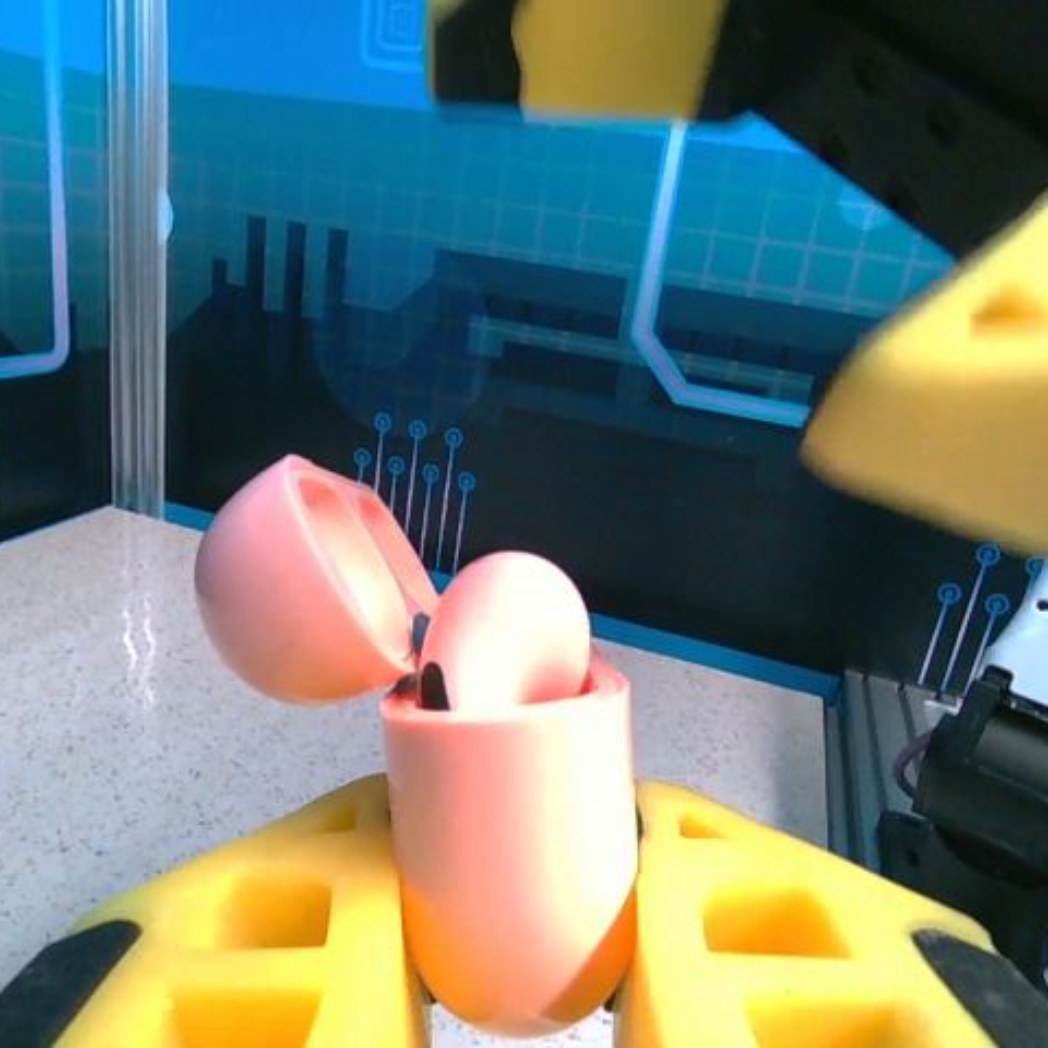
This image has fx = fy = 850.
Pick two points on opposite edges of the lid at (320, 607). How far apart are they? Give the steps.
True size ≈ 2.1 cm
Opposite edges: (247, 485), (370, 691)
Apparent size = √((370 − 247)² + (691 − 485)²) = 240 px
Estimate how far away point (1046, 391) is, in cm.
7.1
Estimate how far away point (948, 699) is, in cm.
70.1
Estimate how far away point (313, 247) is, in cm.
78.6
